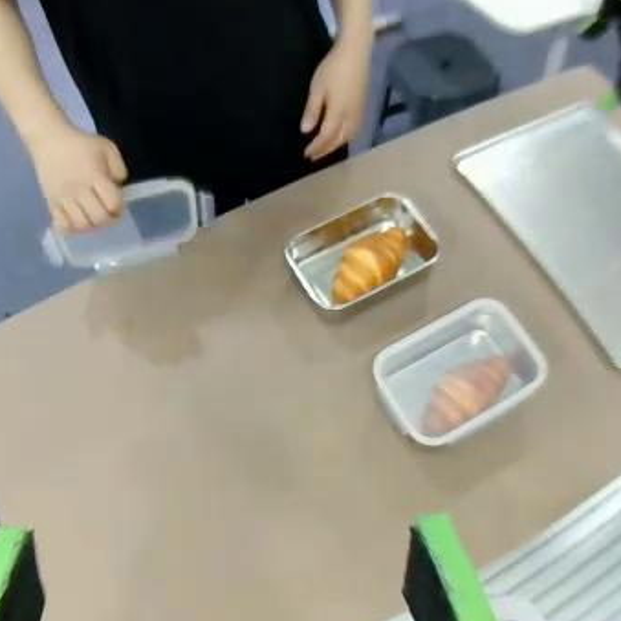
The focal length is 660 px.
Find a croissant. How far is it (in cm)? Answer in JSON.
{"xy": [369, 262], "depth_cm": 83.3}
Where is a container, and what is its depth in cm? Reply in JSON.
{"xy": [479, 330], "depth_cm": 81.2}
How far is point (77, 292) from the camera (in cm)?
94.0
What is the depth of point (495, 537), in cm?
71.0
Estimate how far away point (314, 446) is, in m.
0.793
